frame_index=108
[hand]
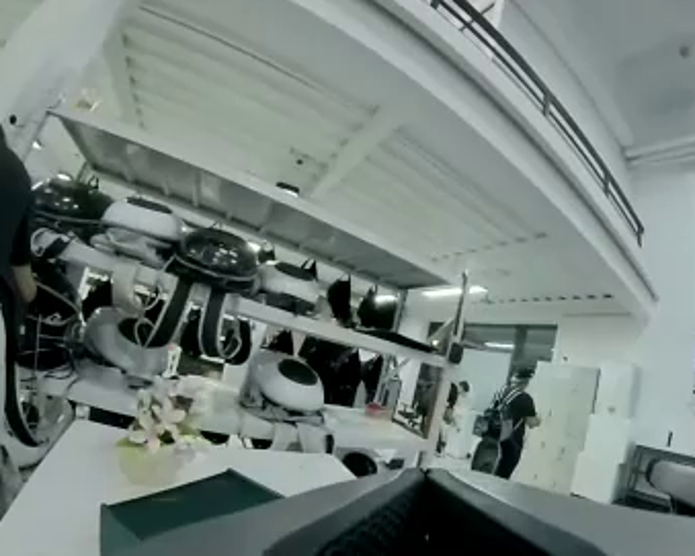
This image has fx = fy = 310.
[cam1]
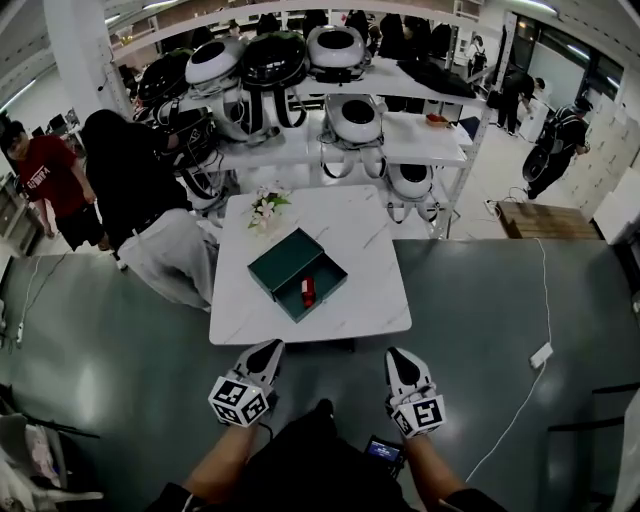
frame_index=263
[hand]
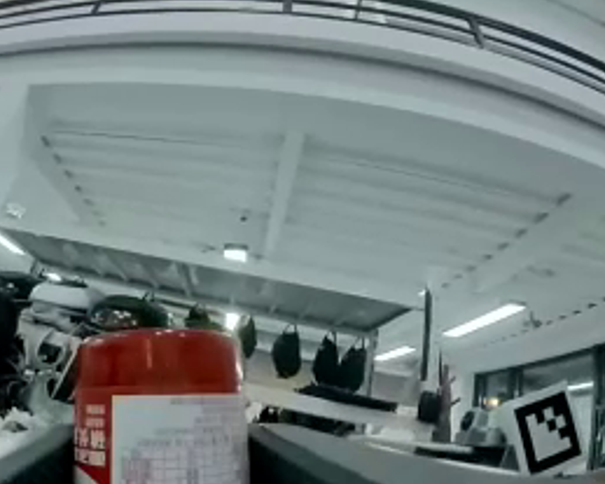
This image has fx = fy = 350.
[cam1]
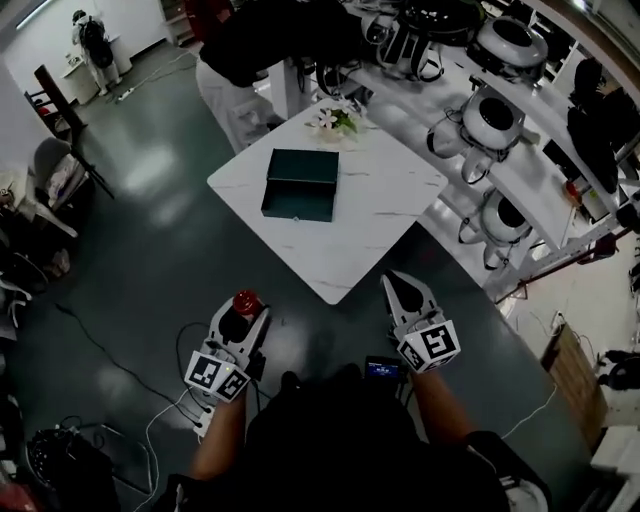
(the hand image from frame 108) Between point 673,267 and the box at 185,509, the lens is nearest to the box at 185,509.
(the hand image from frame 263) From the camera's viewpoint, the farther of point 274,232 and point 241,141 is point 274,232.
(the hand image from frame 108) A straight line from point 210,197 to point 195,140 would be 1.98 m long.
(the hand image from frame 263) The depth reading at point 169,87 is 1.50 m.
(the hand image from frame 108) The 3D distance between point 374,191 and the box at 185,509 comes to 2.88 m.
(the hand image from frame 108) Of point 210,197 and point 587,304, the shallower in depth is point 210,197.
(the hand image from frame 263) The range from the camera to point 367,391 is 1.73 m.
